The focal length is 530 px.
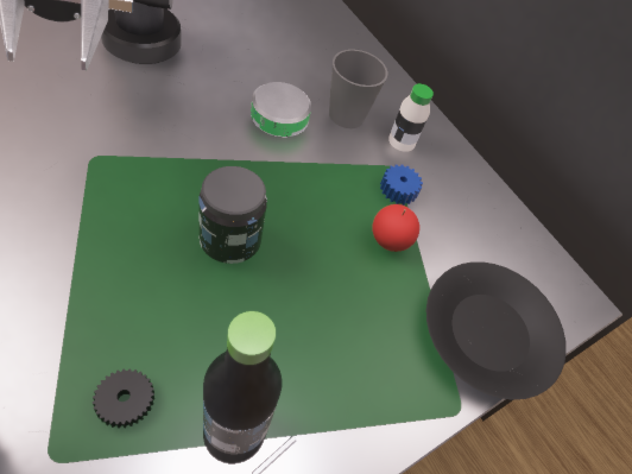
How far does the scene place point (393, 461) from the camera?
1.767 feet

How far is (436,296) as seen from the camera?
0.640m

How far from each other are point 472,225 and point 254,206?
0.335m

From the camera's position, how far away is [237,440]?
44.4 cm

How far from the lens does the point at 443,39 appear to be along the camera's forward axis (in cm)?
92.8

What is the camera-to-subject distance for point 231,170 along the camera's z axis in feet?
1.939

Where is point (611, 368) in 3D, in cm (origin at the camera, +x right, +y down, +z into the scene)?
(79.8, 35.8, 136.5)

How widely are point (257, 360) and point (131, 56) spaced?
605 millimetres

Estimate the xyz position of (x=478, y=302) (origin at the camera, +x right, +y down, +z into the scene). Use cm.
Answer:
(20.8, 8.4, 66.1)

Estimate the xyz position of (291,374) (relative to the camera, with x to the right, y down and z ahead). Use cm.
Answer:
(-2.5, 14.8, 57.4)

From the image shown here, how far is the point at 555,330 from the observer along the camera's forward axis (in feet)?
2.097

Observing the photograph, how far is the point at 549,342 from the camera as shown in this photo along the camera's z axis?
0.633 meters

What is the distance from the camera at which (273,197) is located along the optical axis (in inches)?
27.84

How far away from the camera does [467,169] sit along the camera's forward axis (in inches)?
31.71
